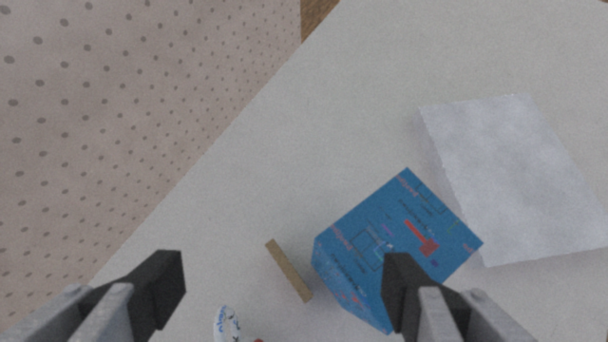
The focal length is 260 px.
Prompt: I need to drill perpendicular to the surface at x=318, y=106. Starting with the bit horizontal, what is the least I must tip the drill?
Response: Around 90°.

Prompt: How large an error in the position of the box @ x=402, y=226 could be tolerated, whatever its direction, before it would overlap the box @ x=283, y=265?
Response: Around 1.9 centimeters.

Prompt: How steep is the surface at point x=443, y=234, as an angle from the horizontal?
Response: Around 0°.

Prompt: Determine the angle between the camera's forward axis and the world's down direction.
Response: Around 24°.

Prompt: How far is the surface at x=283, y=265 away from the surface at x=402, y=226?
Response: Around 16.7 centimeters.

